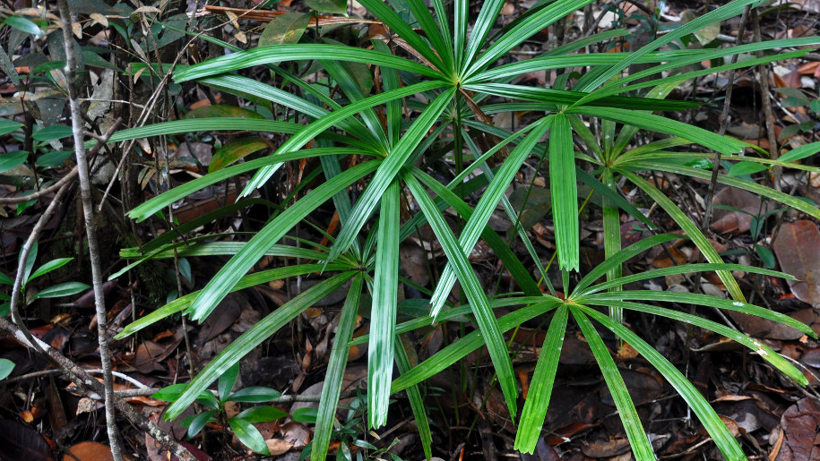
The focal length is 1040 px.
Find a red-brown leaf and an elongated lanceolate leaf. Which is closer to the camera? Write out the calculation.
Red-brown leaf: pixel (803, 260), depth ≈ 159.5 cm
Elongated lanceolate leaf: pixel (472, 294), depth ≈ 106.7 cm
Comparison: 106.7 < 159.5
Closer: elongated lanceolate leaf
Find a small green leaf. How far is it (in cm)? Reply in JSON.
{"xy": [62, 290], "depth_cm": 130.6}
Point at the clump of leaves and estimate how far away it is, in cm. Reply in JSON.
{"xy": [455, 119], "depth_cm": 119.6}
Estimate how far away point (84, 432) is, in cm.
136.9
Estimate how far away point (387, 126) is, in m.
1.204
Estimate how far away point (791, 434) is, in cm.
139.7
